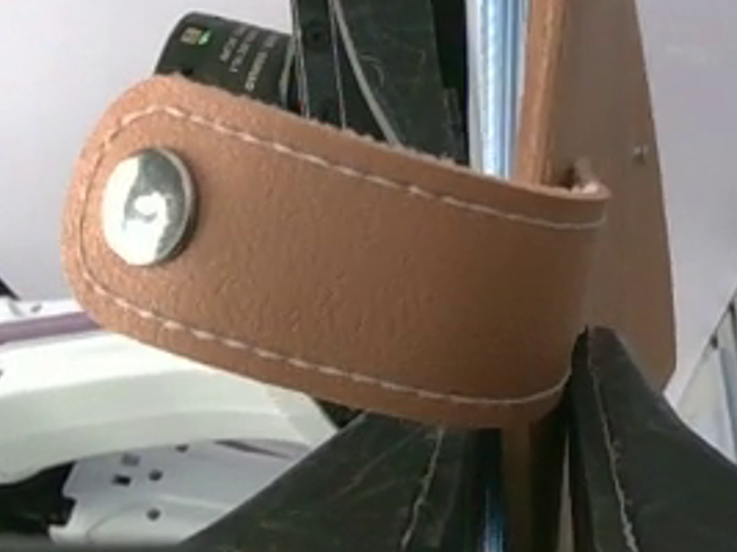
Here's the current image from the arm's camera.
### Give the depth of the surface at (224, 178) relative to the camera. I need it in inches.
Approximately 3.7 in.

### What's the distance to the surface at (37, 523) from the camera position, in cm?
52.7 cm or so.

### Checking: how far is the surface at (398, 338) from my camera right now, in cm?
The surface at (398, 338) sits about 9.4 cm away.

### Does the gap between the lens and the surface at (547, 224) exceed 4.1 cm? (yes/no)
Yes

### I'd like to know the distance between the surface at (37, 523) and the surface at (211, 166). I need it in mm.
approx 464 mm

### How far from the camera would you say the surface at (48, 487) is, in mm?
I'd say 528 mm.

